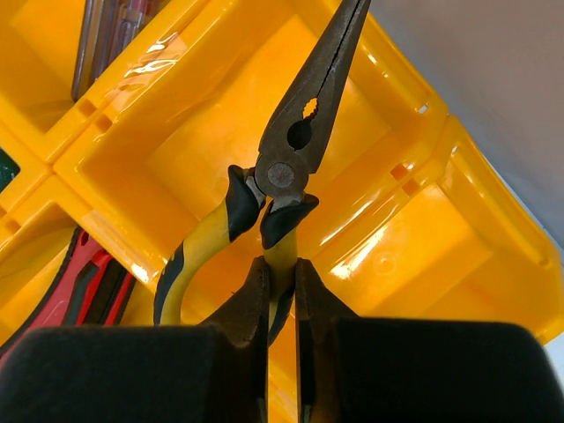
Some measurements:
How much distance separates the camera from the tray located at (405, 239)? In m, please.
The camera is 0.250m from the tray located at (405, 239).
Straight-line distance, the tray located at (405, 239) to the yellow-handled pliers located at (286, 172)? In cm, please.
I get 16.4cm.
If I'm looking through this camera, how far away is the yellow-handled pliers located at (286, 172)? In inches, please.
It's about 4.5in away.
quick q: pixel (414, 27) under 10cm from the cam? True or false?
false
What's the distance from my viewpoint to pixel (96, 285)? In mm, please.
Somewhere near 208mm.
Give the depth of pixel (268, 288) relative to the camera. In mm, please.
It's 115mm away.
